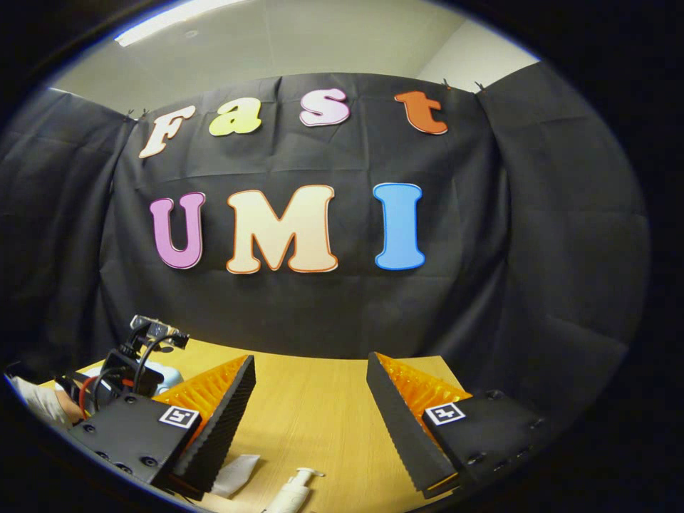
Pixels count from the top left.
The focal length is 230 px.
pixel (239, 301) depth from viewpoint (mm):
733
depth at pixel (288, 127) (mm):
751
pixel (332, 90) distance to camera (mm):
737
